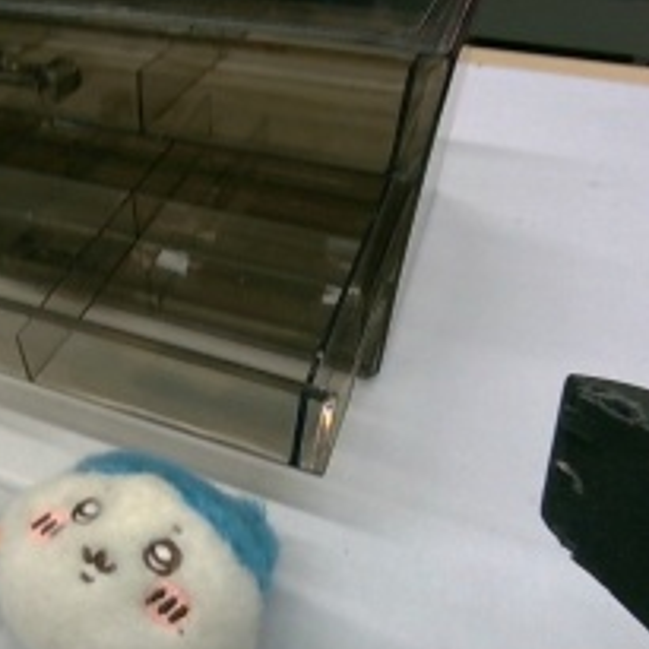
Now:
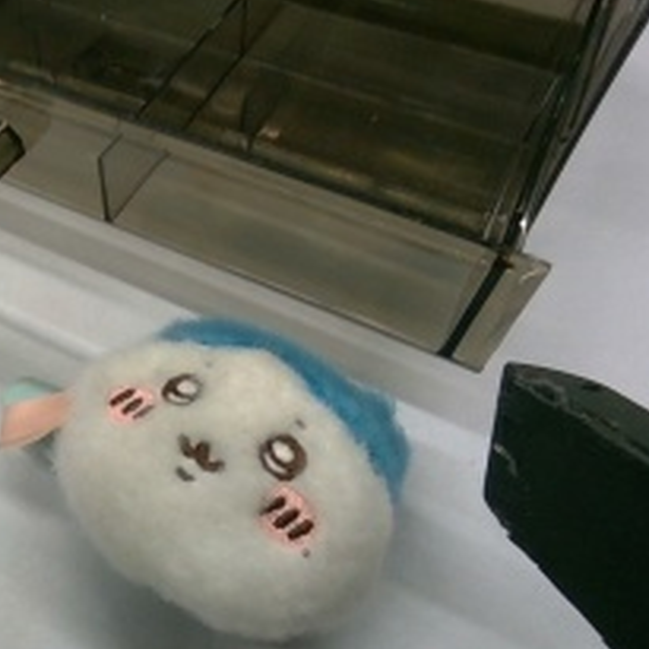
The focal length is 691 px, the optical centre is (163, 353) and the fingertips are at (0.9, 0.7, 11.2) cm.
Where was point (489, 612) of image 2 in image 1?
out of view
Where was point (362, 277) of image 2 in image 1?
[228, 408]
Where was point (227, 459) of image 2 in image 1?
[118, 563]
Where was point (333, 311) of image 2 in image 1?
[210, 438]
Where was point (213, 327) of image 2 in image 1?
[114, 459]
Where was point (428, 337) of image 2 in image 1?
[280, 451]
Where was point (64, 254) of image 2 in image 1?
[8, 407]
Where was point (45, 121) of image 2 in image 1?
out of view
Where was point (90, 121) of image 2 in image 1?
[10, 306]
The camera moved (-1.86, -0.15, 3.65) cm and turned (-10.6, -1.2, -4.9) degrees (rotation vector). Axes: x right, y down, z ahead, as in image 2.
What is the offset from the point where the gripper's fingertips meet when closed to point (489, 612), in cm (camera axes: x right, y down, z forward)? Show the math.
In image 1: out of view, so can't triangulate
Estimated depth ≈ 13.1 cm
Right of the camera = (x - centre x) * depth / focal length = (489 - 163) * 13.1 / 691 = 6.2 cm
Down from the camera = (y - centre y) * depth / focal length = (612 - 353) * 13.1 / 691 = 4.9 cm
From the fingertips = (right, down, depth) - fingertips = (6.2, 4.9, 13.1) - (0.9, 0.7, 11.2) = (5.3, 4.2, 1.9) cm
Is that point where the fingertips would close? no
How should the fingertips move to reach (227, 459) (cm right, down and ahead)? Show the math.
In image 1: (118, 563)
Lens distortion: small
Without the rotation = (118, 563) rotated by (10.6, 1.2, 4.9) degrees = (122, 426)
Shift in x = 122 - 227 = -105 px
Pixels from centre = 122 - 163 = -41 px
Depth = (focal length * move right - pixels from centre * move ahead) / shift = (691 * (-1.86) - (-41) * 3.65) / (-105) = (-1285.26 - (-149.65)) / (-105) = -1135.61 / (-105) = 10.8 cm
Right of the camera = (x - centre x) * depth / focal length = (227 - 163) * 10.8 / 691 = 1.0 cm
Down from the camera = (y - centre y) * depth / focal length = (459 - 353) * 10.8 / 691 = 1.7 cm
From the fingertips = (right, down, depth) - fingertips = (1.0, 1.7, 10.8) - (0.9, 0.7, 11.2) = (0.1, 1.0, -0.4) cm
Is that point where the fingertips would close? yes
